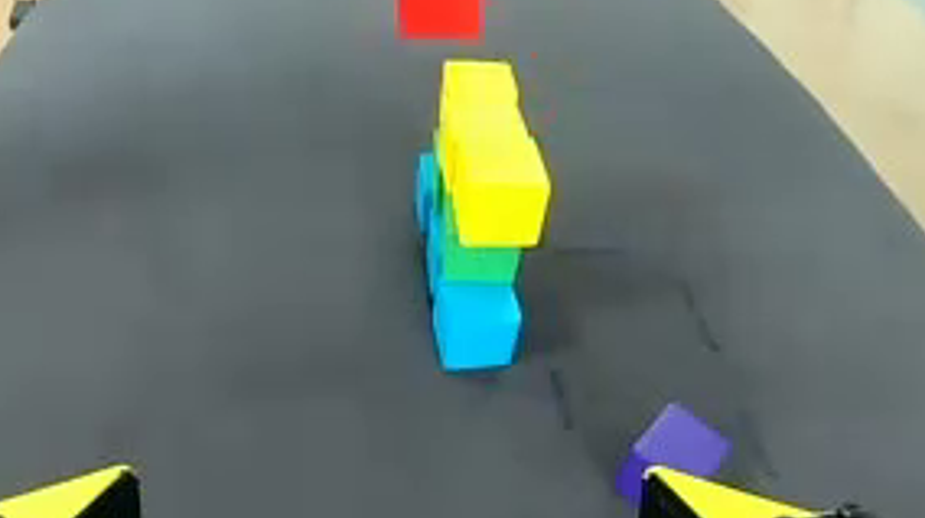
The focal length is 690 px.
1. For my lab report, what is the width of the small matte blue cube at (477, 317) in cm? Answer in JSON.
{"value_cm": 3.5}
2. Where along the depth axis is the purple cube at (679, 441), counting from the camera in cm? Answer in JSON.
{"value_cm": 23.2}
